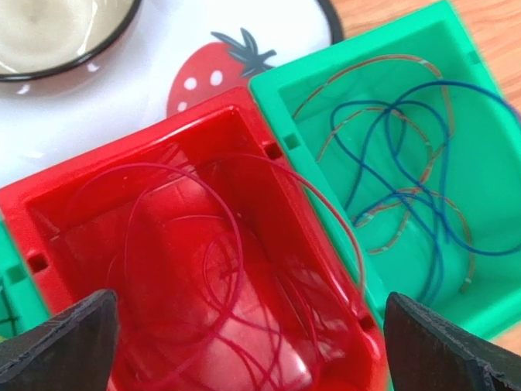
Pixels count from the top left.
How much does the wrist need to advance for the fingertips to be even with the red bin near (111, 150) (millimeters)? 88 mm.
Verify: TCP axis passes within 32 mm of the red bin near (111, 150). No.
